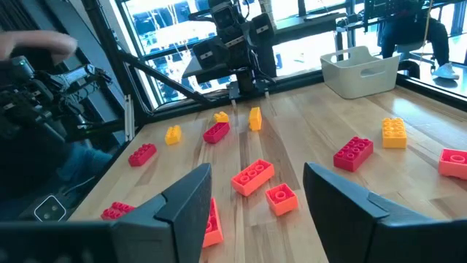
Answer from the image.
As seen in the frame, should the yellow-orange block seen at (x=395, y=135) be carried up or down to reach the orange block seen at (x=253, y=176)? Down
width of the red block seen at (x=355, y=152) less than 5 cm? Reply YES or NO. YES
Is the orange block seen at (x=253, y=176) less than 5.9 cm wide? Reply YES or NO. YES
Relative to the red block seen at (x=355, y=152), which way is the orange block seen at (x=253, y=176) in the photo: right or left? Left
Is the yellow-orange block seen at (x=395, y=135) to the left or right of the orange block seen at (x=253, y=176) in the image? Right
